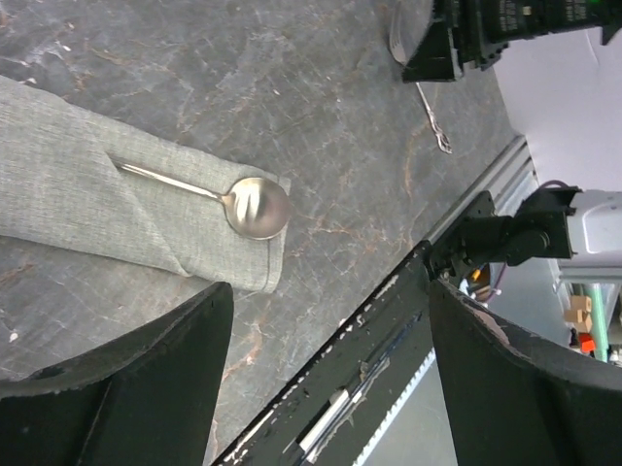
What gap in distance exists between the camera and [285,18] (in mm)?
394

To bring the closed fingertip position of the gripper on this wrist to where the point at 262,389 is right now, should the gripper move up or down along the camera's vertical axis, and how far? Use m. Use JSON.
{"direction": "down", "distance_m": 0.112}

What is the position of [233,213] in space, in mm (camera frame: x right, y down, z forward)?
(-58, -15, 322)

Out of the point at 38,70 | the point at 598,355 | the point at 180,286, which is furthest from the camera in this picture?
the point at 598,355

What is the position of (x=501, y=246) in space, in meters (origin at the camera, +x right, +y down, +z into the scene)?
(0.236, 0.016, 0.507)

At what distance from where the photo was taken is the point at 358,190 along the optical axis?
44.4cm

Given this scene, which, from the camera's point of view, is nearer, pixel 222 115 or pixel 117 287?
pixel 117 287

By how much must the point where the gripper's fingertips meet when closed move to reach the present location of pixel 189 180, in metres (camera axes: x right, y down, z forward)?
(-0.093, -0.057, 0.154)

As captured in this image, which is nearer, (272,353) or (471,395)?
(471,395)

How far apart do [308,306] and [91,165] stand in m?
0.215

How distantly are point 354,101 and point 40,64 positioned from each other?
28.5 centimetres

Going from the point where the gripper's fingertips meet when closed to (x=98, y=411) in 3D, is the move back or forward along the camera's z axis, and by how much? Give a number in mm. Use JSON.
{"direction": "back", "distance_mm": 83}

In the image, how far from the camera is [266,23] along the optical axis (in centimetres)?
37.9

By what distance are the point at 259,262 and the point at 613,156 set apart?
0.664 metres

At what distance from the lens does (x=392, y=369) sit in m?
0.458

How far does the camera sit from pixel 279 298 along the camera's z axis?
0.370m

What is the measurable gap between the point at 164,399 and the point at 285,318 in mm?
286

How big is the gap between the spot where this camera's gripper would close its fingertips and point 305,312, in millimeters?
246

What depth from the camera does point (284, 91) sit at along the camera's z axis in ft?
1.272

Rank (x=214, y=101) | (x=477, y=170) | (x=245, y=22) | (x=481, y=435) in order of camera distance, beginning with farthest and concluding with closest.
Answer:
1. (x=477, y=170)
2. (x=245, y=22)
3. (x=214, y=101)
4. (x=481, y=435)

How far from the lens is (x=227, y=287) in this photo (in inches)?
5.68

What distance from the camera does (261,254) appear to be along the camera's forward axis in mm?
332

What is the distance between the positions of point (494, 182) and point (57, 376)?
68.2cm

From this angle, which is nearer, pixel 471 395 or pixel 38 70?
pixel 471 395

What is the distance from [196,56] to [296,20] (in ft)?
0.404

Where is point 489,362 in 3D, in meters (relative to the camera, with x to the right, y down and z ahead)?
(0.038, 0.028, 0.088)

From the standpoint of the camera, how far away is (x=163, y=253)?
0.280 metres
